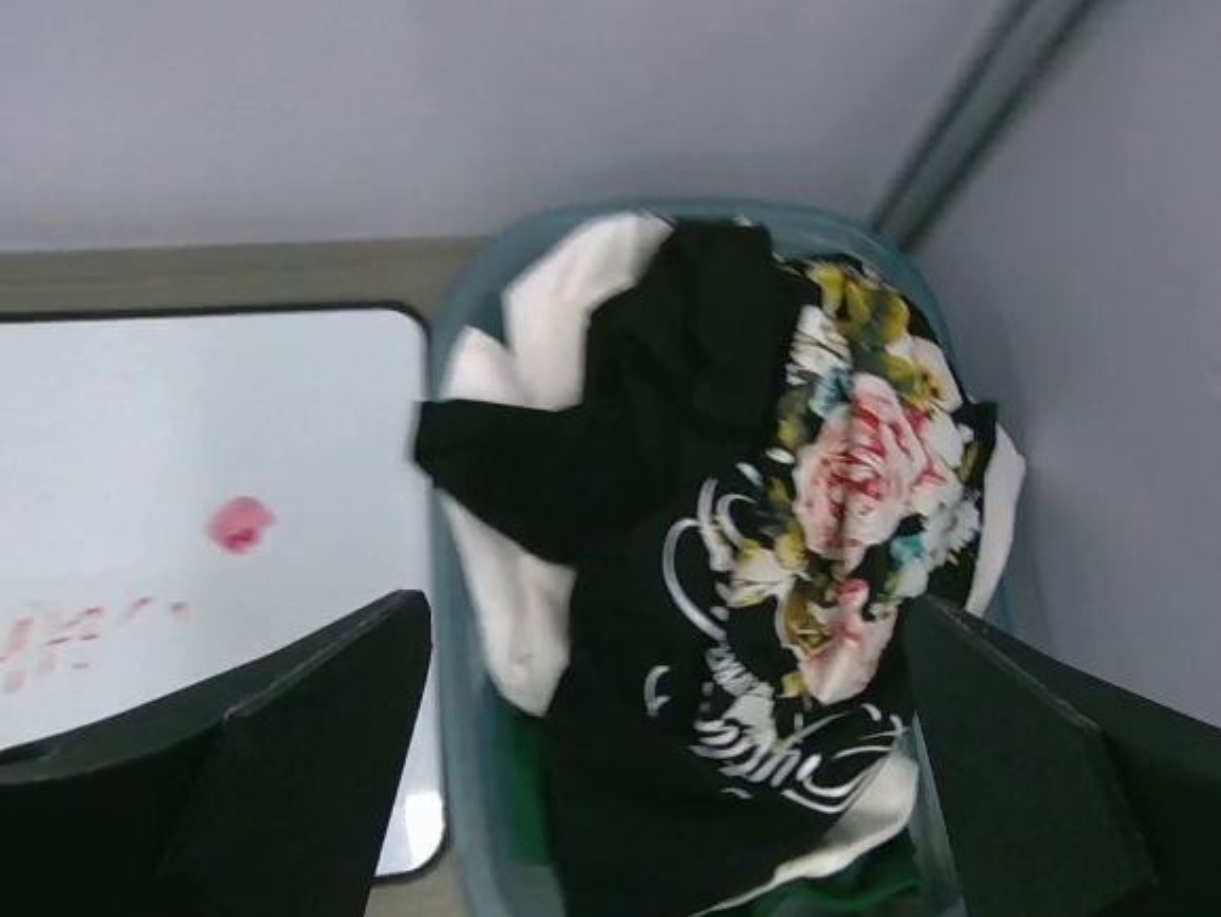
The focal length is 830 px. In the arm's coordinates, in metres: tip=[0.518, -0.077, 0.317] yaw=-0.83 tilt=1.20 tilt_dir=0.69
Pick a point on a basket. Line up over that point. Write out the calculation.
Basket: at (476, 846)
Spot straight below the gripper: (605, 703)
Offset right in the image: about -0.051 m
Offset up in the image: about -0.057 m
Image right, in the arm's axes = (cos(yaw), sin(yaw)) = (cos(-0.83), sin(-0.83)) = (0.675, -0.738)
Image up, in the arm's axes = (-sin(yaw), cos(yaw)) = (0.738, 0.675)
Move = offset right * image right + offset up * image up = -0.051 * (0.675, -0.738) + (-0.057) * (0.738, 0.675) = (-0.076, -0.001) m
Target = tip + move = (0.518, -0.077) + (-0.076, -0.001) = (0.442, -0.078) m
Length of the move = sqrt((-0.076)^2 + (-0.001)^2) = 0.076 m
Already lined up (within 0.02 m)? 0.076 >= 0.02, so no
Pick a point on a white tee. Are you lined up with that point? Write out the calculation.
White tee: at (529, 611)
Spot straight below the gripper: (605, 703)
Offset right in the image: about -0.034 m
Offset up in the image: about 0.044 m
Image right, in the arm's axes = (cos(yaw), sin(yaw)) = (cos(-0.83), sin(-0.83)) = (0.675, -0.738)
Image up, in the arm's axes = (-sin(yaw), cos(yaw)) = (0.738, 0.675)
Move = offset right * image right + offset up * image up = -0.034 * (0.675, -0.738) + 0.044 * (0.738, 0.675) = (0.010, 0.055) m
Target = tip + move = (0.518, -0.077) + (0.010, 0.055) = (0.528, -0.022) m
Length of the move = sqrt(0.010^2 + 0.055^2) = 0.056 m
Lined up (within 0.02 m)? 0.056 >= 0.02, so no
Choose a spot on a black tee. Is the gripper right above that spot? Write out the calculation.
Black tee: at (634, 421)
Spot straight below the gripper: (605, 703)
Offset right in the image: about 0.007 m
Offset up in the image: about 0.114 m
Image right, in the arm's axes = (cos(yaw), sin(yaw)) = (cos(-0.83), sin(-0.83)) = (0.675, -0.738)
Image up, in the arm's axes = (-sin(yaw), cos(yaw)) = (0.738, 0.675)
Move = offset right * image right + offset up * image up = 0.007 * (0.675, -0.738) + 0.114 * (0.738, 0.675) = (0.089, 0.072) m
Target = tip + move = (0.518, -0.077) + (0.089, 0.072) = (0.607, -0.005) m
Length of the move = sqrt(0.089^2 + 0.072^2) = 0.114 m
Lined up (within 0.02 m)? 0.114 >= 0.02, so no
